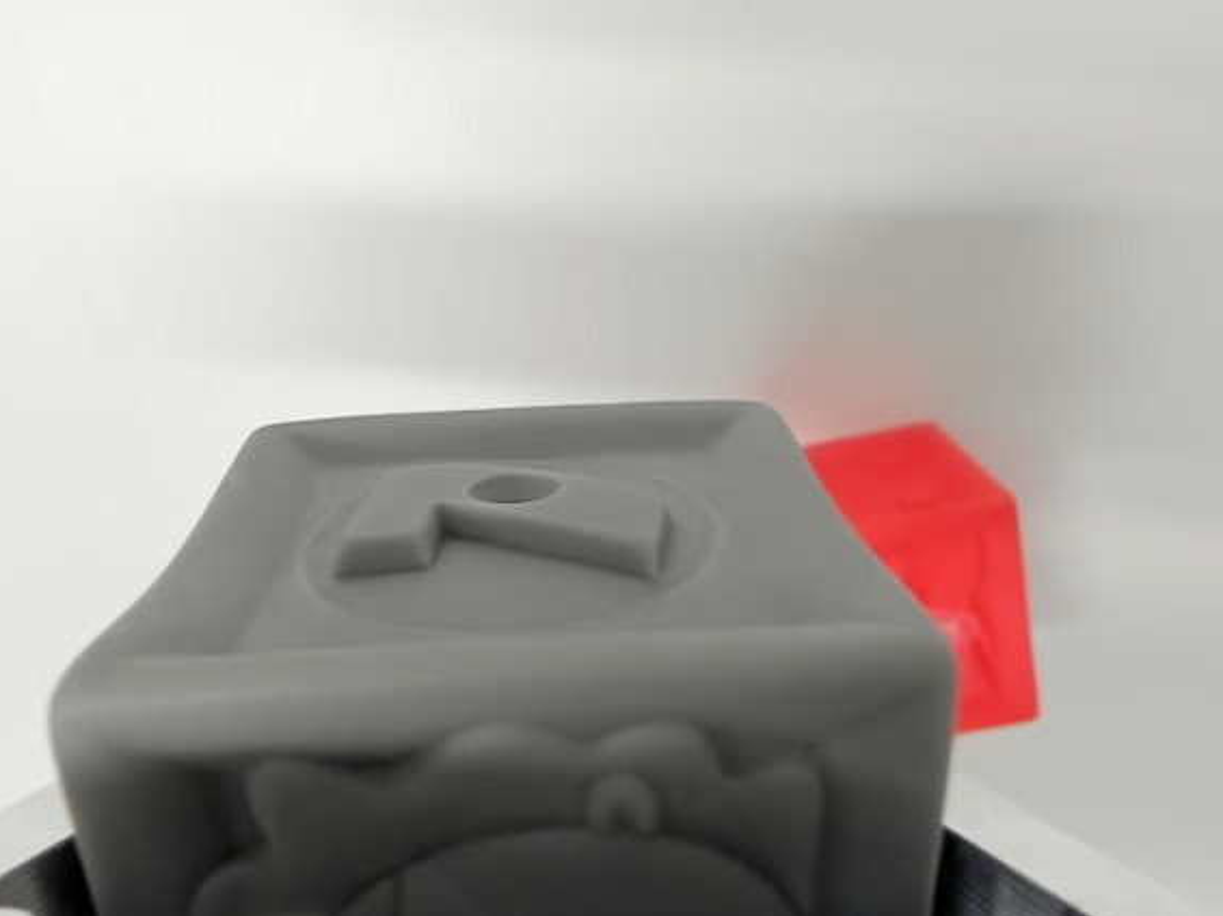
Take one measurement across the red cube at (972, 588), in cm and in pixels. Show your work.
Actual size ≈ 7.1 cm
Endpoints: (884, 430), (1036, 702)
Size in the image = √((1036 - 884)² + (702 - 430)²) = 312 px
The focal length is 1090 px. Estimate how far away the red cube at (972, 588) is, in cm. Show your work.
Depth = focal length · actual size / size in the image = 1090 · 7.1 / 312 = 24.8 cm
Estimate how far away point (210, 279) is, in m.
0.269
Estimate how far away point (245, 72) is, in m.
0.255
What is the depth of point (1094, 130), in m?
0.256
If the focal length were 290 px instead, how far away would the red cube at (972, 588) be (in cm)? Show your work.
Depth = focal length · actual size / size in the image = 290 · 7.1 / 312 = 6.6 cm
